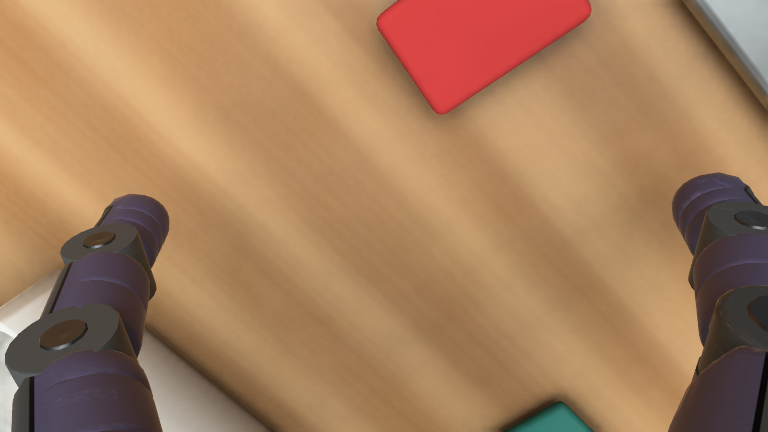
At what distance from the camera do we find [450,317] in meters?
0.196

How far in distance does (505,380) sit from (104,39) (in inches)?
7.52

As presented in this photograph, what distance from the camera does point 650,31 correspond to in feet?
0.480

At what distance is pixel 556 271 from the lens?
0.595 feet

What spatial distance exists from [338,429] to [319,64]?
0.516 feet

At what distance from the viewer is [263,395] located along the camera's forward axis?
0.227 m

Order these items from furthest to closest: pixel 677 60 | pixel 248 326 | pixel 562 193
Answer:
pixel 248 326, pixel 562 193, pixel 677 60

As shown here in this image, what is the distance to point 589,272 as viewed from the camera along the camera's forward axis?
18.0 cm

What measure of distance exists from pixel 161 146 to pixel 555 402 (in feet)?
0.581

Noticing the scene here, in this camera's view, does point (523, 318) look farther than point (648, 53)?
Yes

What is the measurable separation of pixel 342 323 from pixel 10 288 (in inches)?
5.81

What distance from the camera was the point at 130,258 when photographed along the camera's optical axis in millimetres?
113

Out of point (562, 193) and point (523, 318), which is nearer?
point (562, 193)

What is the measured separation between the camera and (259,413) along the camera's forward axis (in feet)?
0.762

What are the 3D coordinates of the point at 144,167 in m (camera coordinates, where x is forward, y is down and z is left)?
(0.189, -0.018, 0.088)

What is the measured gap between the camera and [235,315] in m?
0.211

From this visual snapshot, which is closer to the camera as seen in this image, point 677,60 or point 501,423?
point 677,60

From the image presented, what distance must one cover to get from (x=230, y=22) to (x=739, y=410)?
160 mm

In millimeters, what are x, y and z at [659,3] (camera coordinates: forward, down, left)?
(143, -59, -77)

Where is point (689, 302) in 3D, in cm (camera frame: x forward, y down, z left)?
(17.9, 3.0, -10.6)

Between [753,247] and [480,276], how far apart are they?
3.86 inches

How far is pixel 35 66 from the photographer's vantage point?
179mm

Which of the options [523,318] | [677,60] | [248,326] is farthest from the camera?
[248,326]
